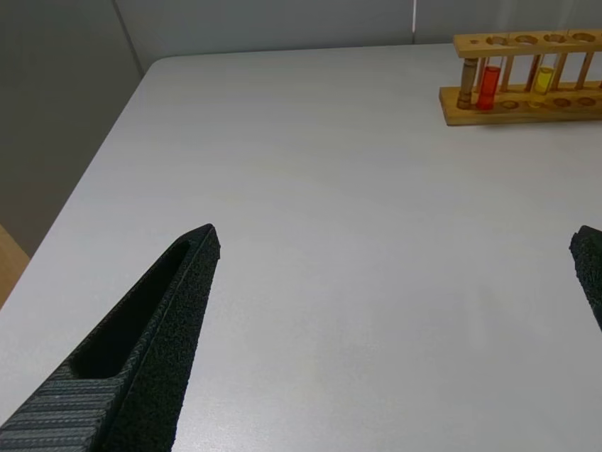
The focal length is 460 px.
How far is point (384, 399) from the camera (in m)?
0.301
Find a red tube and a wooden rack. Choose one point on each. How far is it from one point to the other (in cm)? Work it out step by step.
Red tube: pixel (490, 75), depth ≈ 48.6 cm
Wooden rack: pixel (581, 100), depth ≈ 50.6 cm
Difference across the image ≈ 10.9 cm
Depth difference = 50.6 − 48.6 = 2.0 cm
Total distance = √(difference across the image² + depth difference²) = √(10.9² + 2.0²) = 11.1 cm
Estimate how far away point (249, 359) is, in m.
0.325
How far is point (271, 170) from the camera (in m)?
0.464
